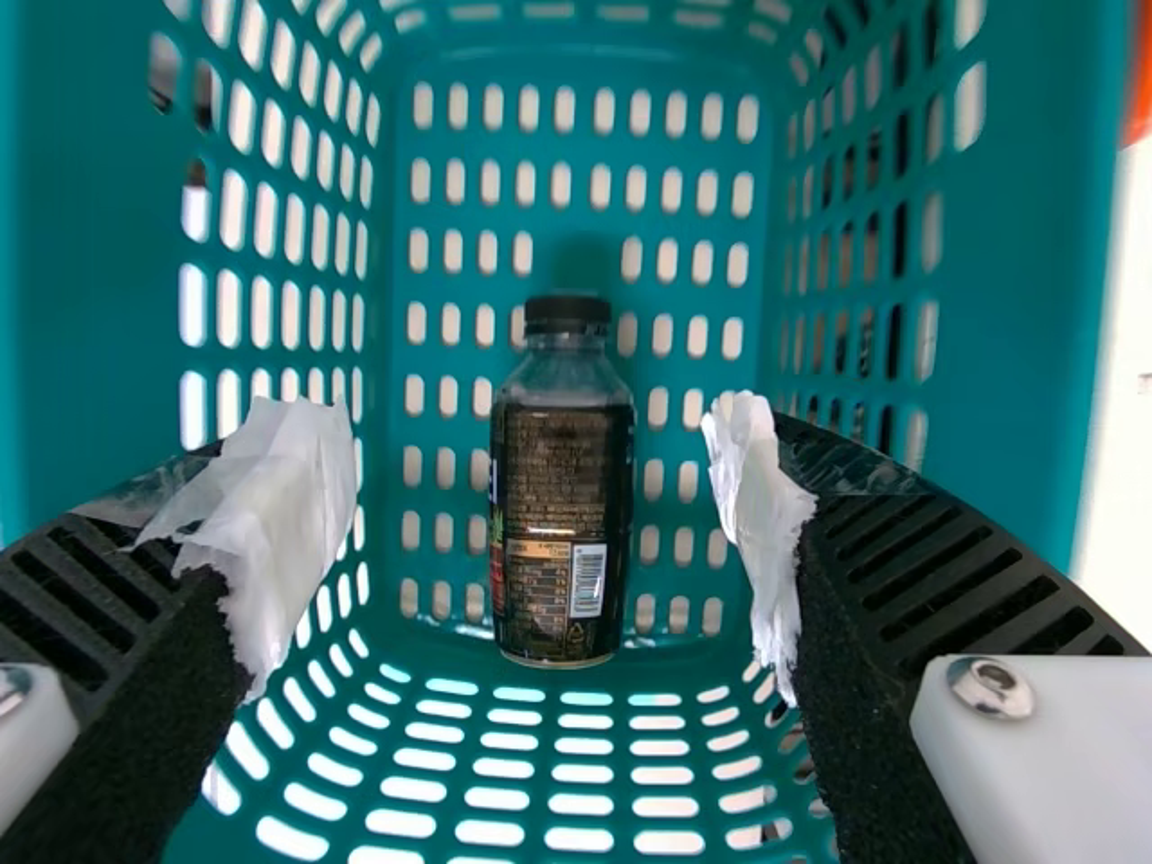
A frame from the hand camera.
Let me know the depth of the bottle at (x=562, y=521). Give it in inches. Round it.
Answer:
12 in
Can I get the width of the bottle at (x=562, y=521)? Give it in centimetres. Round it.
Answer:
6 cm
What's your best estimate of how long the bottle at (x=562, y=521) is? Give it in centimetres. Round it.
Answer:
16 cm
